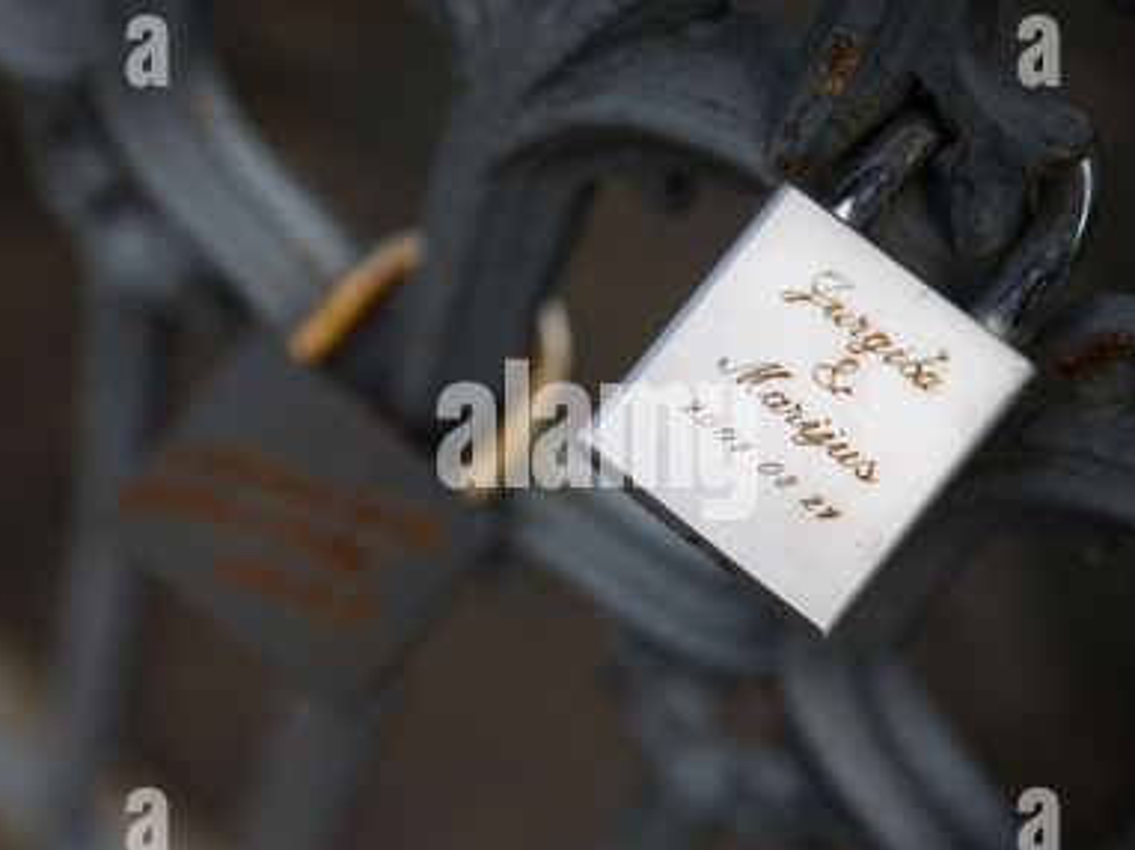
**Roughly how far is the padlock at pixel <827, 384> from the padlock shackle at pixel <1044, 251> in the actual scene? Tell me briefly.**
Somewhere around 1.5 in.

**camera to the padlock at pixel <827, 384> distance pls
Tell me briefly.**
Estimated at 13.3 in.

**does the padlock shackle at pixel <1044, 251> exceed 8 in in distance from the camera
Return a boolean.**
True

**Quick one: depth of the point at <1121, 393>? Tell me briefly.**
13.6 in or so.

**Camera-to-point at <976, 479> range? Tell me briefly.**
The depth is 14.7 in.

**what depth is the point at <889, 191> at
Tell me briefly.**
It's roughly 13.5 in from the lens.

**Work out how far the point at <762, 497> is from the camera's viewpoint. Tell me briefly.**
13.3 in, roughly.

